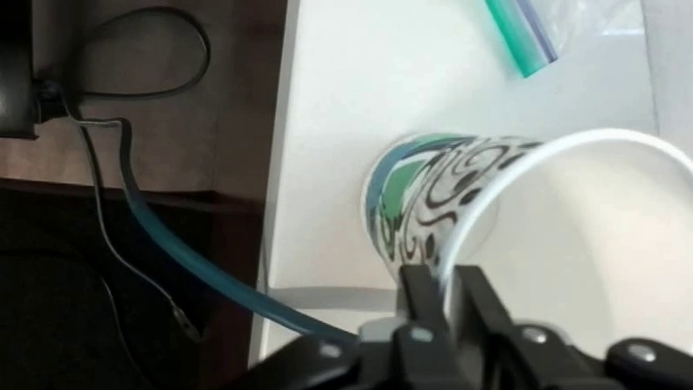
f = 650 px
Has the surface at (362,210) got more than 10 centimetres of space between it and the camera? yes
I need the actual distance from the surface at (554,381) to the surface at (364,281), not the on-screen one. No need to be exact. Approximately 18 centimetres.
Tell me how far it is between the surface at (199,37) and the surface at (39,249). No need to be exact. 44 centimetres
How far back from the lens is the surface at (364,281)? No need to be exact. The camera is 29 centimetres from the surface at (364,281).
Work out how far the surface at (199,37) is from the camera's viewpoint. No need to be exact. About 108 centimetres.
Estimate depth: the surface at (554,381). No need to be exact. Roughly 11 centimetres.
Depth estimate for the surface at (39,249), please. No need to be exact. 106 centimetres from the camera.
